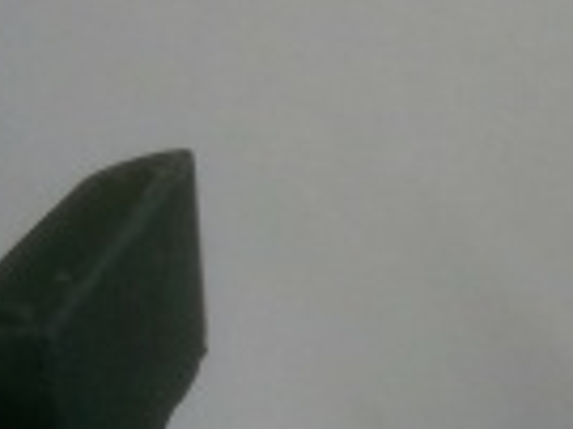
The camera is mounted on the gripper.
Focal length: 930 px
Prompt: Distance of the spot at (337, 290) from camera < 0.3 m? (yes/no)
Response: Yes

Prompt: Find the real distance, not the image one, between the spot at (439, 405) and the spot at (418, 201). Report lengths in metres. Reply in plain English.
Response: Around 0.055 m.

Prompt: The spot at (464, 61) or the spot at (133, 324), farther from camera? Reply in plain English.
Response: The spot at (464, 61), it's more distant.

Prompt: Range to the spot at (418, 201)? Report lengths in metres. Reply in plain English.
Response: The depth is 0.234 m.

Prompt: Is it the spot at (439, 405) or the spot at (53, 375) that's farther from the camera? Reply in plain English.
Response: The spot at (439, 405) is the farther one.

